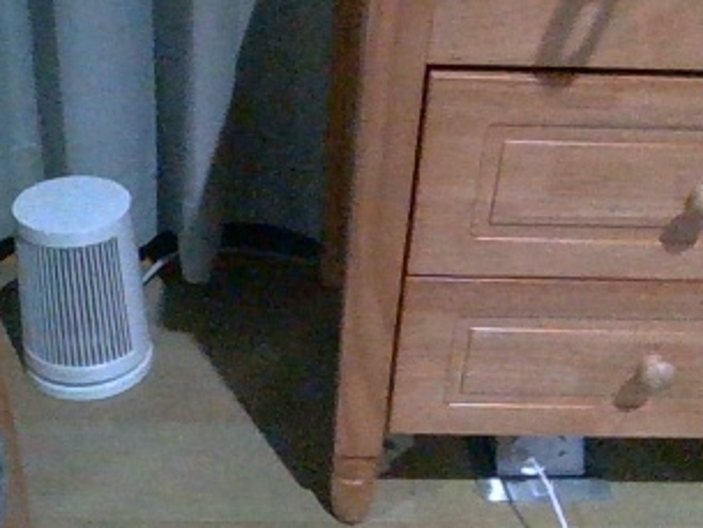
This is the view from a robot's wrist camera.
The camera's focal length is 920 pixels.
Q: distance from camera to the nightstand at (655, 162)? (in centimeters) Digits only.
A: 61.7
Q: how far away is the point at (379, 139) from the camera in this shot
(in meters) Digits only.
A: 0.591
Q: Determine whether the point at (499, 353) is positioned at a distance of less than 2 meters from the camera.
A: Yes.
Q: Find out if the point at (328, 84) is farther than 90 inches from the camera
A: No.
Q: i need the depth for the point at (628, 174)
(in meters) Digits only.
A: 0.621
